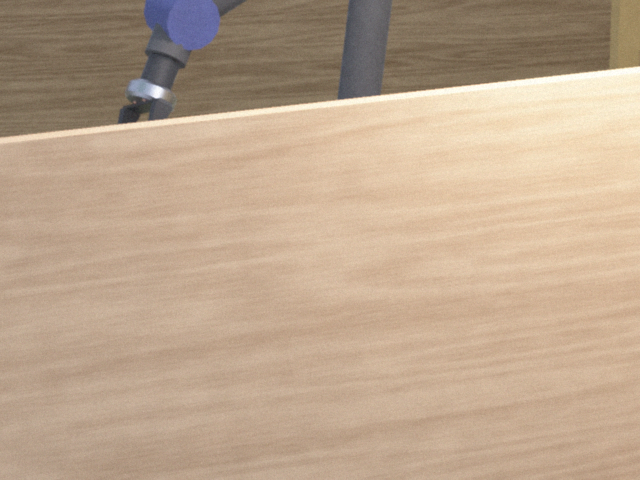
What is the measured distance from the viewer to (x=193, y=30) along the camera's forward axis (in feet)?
9.41

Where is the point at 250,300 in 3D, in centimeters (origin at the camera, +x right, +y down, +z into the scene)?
(-7.6, 6.6, 218.3)

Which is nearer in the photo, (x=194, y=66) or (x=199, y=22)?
(x=199, y=22)

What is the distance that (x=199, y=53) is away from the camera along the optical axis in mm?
6205

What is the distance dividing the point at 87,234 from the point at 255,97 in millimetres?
4209

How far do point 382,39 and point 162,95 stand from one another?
346mm

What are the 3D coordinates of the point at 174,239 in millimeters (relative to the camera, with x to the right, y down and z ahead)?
(-156, -1, 2131)

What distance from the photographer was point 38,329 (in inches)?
83.21

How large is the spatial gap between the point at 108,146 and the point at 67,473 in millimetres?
372

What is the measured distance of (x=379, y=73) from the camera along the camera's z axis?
9.729ft

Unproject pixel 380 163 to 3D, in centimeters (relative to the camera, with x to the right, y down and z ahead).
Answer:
(6.6, -8.4, 218.1)

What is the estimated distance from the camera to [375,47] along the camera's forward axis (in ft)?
9.66

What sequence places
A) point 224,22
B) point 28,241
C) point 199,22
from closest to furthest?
point 28,241 < point 199,22 < point 224,22

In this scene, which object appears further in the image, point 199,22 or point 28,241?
point 199,22

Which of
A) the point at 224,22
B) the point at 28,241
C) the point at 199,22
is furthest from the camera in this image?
the point at 224,22

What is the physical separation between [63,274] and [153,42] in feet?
2.72

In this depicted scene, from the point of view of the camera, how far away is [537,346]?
2.32 meters

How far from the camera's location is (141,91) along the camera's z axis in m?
2.84

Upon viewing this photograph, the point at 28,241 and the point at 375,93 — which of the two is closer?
the point at 28,241

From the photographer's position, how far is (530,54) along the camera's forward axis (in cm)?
638.7

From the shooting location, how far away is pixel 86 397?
7.076ft

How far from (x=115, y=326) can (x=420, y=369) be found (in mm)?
367

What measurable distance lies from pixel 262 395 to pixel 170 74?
0.78 m
